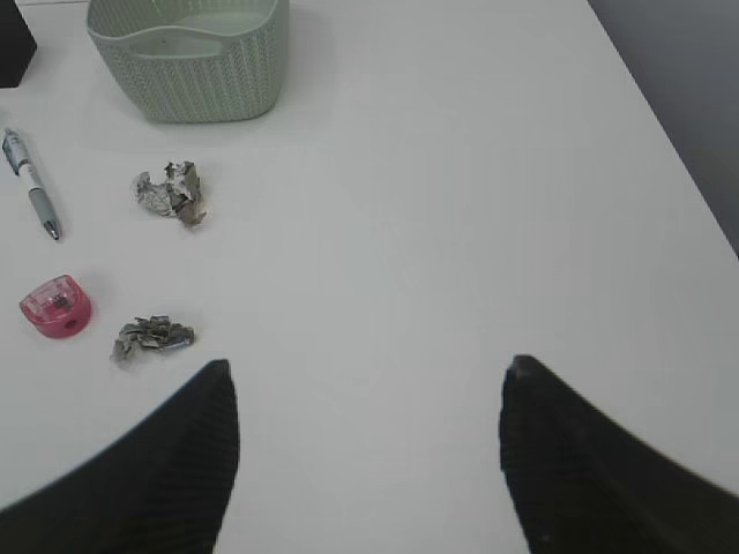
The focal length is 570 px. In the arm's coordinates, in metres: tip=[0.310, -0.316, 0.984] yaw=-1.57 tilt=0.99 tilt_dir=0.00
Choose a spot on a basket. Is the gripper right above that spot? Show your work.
Basket: pixel (191, 59)
Going straight down, the gripper lands at: (359, 522)
Offset right in the picture ≈ -0.129 m
Offset up in the picture ≈ 0.321 m
Picture right, in the arm's axes = (cos(yaw), sin(yaw)) = (cos(-1.57), sin(-1.57)) = (0.001, -1.000)
Picture up, in the arm's axes = (-sin(yaw), cos(yaw)) = (1.000, 0.001)
Move = offset right × picture right + offset up × picture up = -0.129 × (0.001, -1.000) + 0.321 × (1.000, 0.001) = (0.321, 0.129) m
Target = tip + move = (0.310, -0.316) + (0.321, 0.129) = (0.631, -0.187) m
Length of the move = √(0.321² + 0.129²) = 0.346 m
Lined up (within 0.02 m)? 0.346 ≥ 0.02, so no
